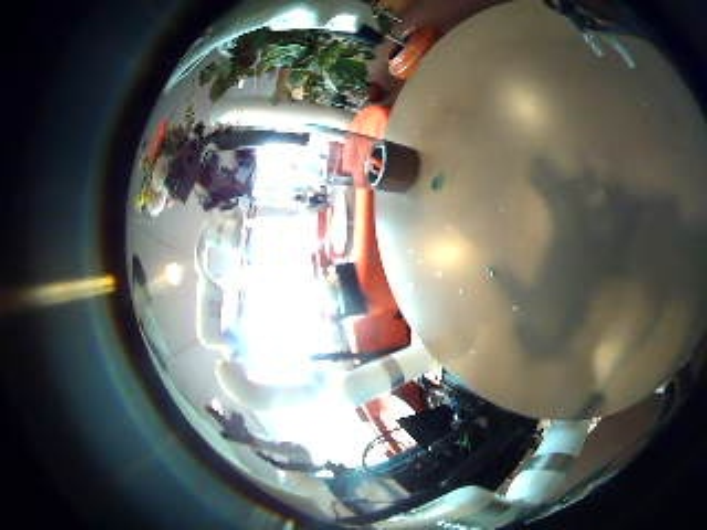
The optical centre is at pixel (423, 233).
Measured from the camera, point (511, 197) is 21.2 cm away.
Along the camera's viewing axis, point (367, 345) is 140.1 cm out.
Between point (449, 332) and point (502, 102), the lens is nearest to point (502, 102).
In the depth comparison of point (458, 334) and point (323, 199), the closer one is point (458, 334).
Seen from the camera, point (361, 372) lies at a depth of 33.1 cm.
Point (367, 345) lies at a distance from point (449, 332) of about 155.8 cm.
